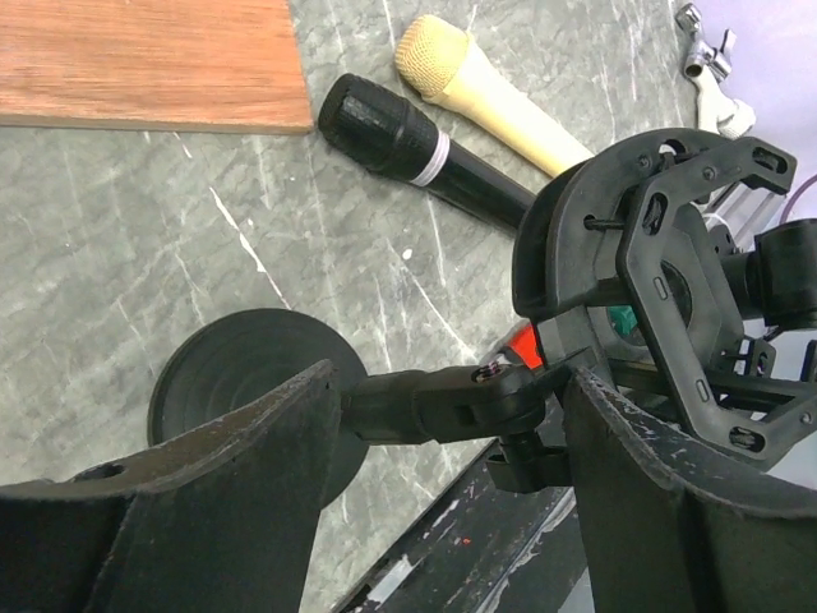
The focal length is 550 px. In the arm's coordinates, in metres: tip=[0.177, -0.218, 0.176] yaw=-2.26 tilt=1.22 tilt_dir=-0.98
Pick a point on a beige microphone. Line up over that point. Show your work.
Beige microphone: at (442, 63)
Where the gripper would land: (451, 374)
Gap right in the image ≈ 0.077 m
Gap up in the image ≈ 0.207 m
Image right, in the arm's axes = (cos(yaw), sin(yaw)) = (cos(-2.26), sin(-2.26)) = (-0.636, -0.772)
Image up, in the arm's axes = (-sin(yaw), cos(yaw)) = (0.772, -0.636)
Move = gap right * image right + gap up * image up = 0.077 * (-0.636, -0.772) + 0.207 * (0.772, -0.636) = (0.111, -0.191) m
Goal = tip + move = (0.177, -0.218) + (0.111, -0.191) = (0.288, -0.409) m
Distance to move = sqrt(0.111^2 + (-0.191)^2) = 0.221 m
Lined up before moving (within 0.02 m)? 0.221 >= 0.02, so no
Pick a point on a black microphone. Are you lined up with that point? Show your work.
Black microphone: at (372, 124)
Where the gripper would land: (451, 374)
Gap right in the image ≈ 0.035 m, ignoring height (the point only appears left of the landing spot because of the viewpoint)
Gap up in the image ≈ 0.152 m
Image right, in the arm's axes = (cos(yaw), sin(yaw)) = (cos(-2.26), sin(-2.26)) = (-0.636, -0.772)
Image up, in the arm's axes = (-sin(yaw), cos(yaw)) = (0.772, -0.636)
Move = gap right * image right + gap up * image up = 0.035 * (-0.636, -0.772) + 0.152 * (0.772, -0.636) = (0.095, -0.124) m
Goal = tip + move = (0.177, -0.218) + (0.095, -0.124) = (0.272, -0.342) m
Distance to move = sqrt(0.095^2 + (-0.124)^2) = 0.156 m
Lined up (within 0.02 m)? 0.156 >= 0.02, so no
